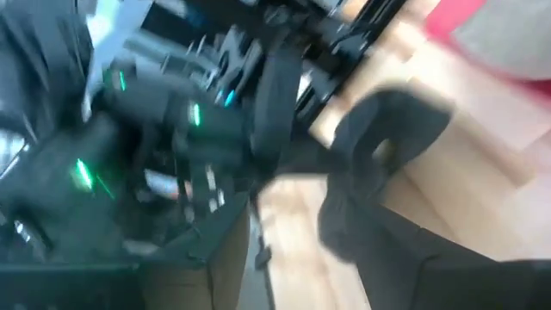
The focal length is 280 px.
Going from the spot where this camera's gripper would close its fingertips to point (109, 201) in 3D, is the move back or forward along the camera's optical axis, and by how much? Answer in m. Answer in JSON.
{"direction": "forward", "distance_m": 0.057}

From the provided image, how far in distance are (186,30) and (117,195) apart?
477.5cm

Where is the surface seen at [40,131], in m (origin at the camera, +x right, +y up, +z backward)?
(-0.138, 0.015, -0.164)

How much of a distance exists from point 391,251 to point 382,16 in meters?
0.504

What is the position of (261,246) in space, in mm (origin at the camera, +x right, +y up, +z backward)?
(-25, -193, -599)

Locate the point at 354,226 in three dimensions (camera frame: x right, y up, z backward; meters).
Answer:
(0.028, -0.024, -0.097)

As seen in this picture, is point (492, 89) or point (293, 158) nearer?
point (293, 158)

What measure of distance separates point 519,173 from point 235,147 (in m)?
0.259

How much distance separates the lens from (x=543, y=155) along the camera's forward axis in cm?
24.3

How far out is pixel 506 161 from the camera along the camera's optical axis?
0.869 feet

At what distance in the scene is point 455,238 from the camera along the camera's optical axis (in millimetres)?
283

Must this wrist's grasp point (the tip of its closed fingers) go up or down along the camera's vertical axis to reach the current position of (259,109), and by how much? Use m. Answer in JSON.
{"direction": "up", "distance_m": 0.045}

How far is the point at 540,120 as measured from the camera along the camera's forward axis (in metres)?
0.252

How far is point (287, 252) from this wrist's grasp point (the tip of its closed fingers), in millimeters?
442

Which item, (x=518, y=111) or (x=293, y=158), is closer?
(x=293, y=158)

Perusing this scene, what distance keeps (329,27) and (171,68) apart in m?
3.974

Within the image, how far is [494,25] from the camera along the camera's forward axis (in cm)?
24.8

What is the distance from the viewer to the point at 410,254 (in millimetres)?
64

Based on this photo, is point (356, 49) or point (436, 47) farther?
point (356, 49)

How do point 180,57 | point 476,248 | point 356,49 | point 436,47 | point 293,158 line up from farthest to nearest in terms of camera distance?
1. point 180,57
2. point 356,49
3. point 436,47
4. point 476,248
5. point 293,158

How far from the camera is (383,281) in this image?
0.254 feet

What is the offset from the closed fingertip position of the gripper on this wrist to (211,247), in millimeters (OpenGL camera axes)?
(-24, -2, 46)

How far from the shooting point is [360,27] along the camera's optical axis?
50.5cm

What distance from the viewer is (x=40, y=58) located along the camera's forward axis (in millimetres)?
168

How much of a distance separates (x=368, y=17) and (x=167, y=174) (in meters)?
0.468

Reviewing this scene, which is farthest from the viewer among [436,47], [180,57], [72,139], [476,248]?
[180,57]

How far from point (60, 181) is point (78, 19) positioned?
0.395 ft
